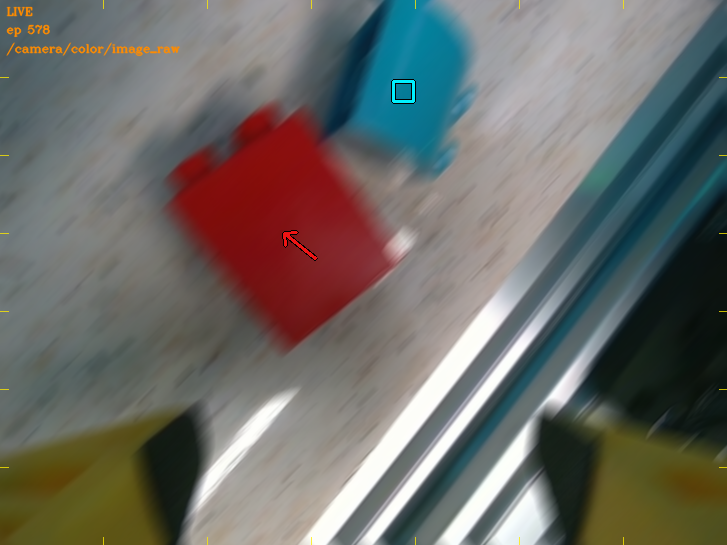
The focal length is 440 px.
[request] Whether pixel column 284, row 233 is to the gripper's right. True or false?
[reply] false
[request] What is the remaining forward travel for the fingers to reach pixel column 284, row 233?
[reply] I'd say 0.6in.
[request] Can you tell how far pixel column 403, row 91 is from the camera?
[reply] Approximately 3.7in.
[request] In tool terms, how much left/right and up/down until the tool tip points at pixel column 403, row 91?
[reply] Correction is 0.3in to the right and 2.5in up.
